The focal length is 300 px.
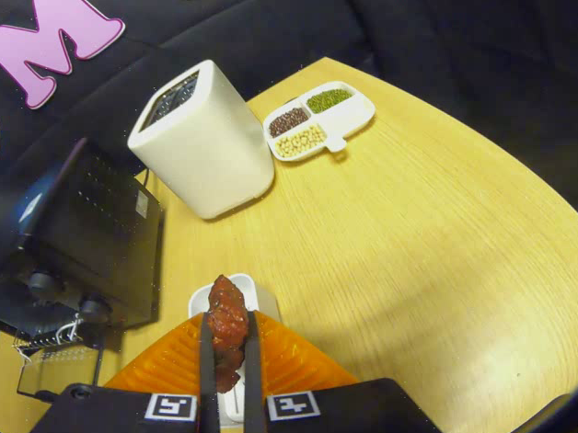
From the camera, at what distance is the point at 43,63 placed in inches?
18.32

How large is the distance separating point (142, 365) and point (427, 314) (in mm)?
200

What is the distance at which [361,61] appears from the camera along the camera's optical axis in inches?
30.97

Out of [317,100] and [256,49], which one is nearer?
[317,100]

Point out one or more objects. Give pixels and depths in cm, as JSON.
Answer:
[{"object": "wooden table", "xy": [438, 256], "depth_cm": 23.1}, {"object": "small white dish", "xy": [199, 302], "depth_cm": 25.1}]

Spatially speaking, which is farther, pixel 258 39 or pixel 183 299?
pixel 258 39

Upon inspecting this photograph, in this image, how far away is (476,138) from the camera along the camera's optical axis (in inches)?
10.96

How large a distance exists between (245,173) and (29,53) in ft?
2.316

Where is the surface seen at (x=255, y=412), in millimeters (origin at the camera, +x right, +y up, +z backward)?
(-5, -62, -65)

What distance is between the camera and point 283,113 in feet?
1.542

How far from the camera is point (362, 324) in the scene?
22.5 cm

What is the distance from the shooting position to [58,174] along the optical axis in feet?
0.885

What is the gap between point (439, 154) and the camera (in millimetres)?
293

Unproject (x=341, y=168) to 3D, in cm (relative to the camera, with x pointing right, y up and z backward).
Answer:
(6.4, 6.4, -35.5)

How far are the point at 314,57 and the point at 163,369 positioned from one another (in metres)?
0.865

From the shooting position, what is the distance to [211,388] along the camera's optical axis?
0.075m

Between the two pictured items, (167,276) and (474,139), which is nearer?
(474,139)

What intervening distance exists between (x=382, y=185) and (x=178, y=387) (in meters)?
0.287
